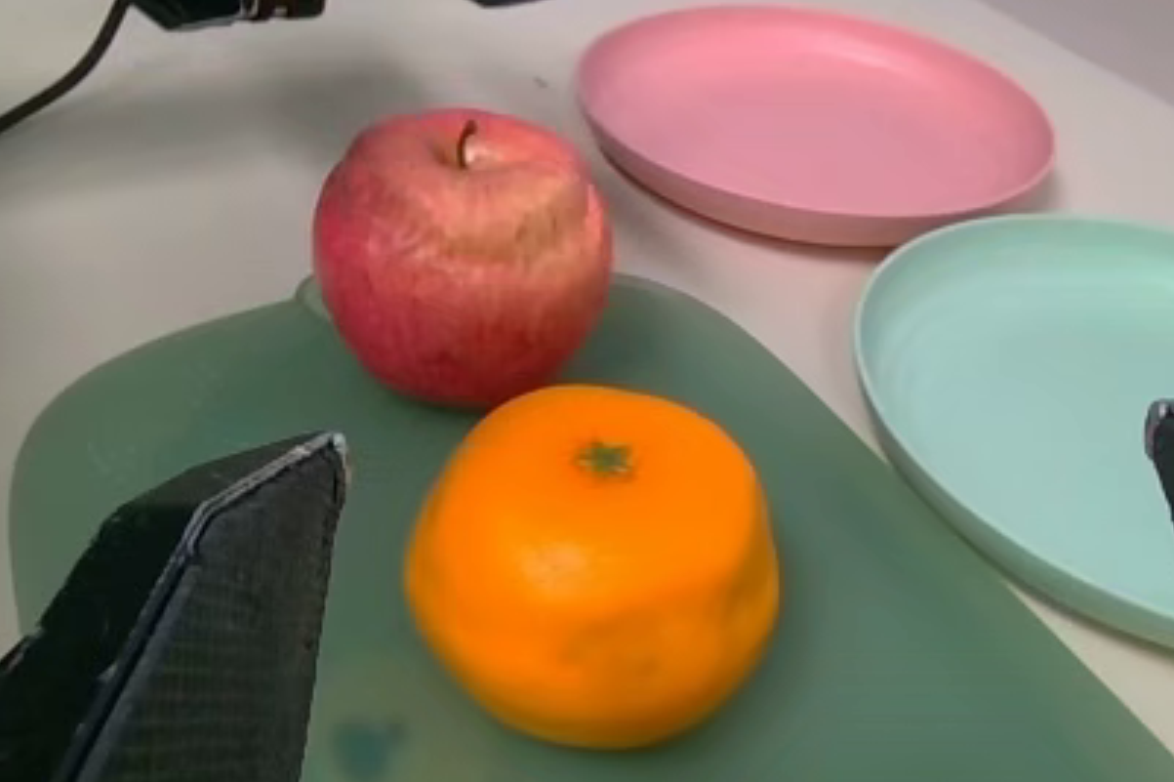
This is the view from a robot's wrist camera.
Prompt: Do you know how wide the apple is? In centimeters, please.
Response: 7.4 cm.

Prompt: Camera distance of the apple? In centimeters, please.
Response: 27.3 cm.

